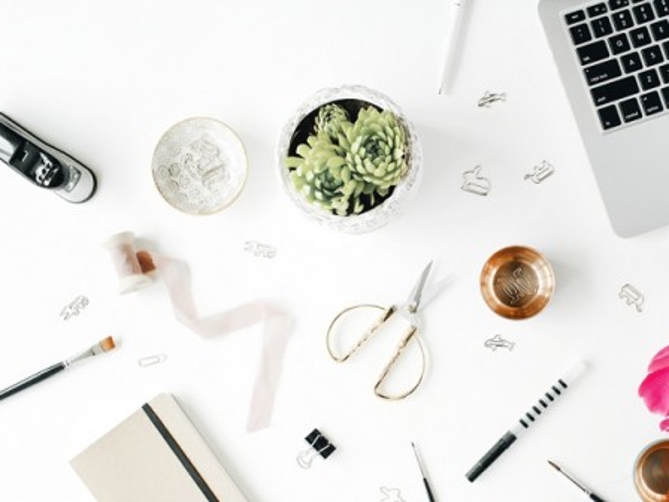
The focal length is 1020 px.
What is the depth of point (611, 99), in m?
0.890
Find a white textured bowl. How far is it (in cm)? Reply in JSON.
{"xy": [386, 203], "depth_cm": 84.5}
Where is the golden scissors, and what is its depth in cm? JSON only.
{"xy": [377, 324], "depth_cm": 91.8}
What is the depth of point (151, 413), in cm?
92.0
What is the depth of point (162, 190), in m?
0.914
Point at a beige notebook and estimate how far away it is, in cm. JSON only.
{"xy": [167, 493], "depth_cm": 91.9}
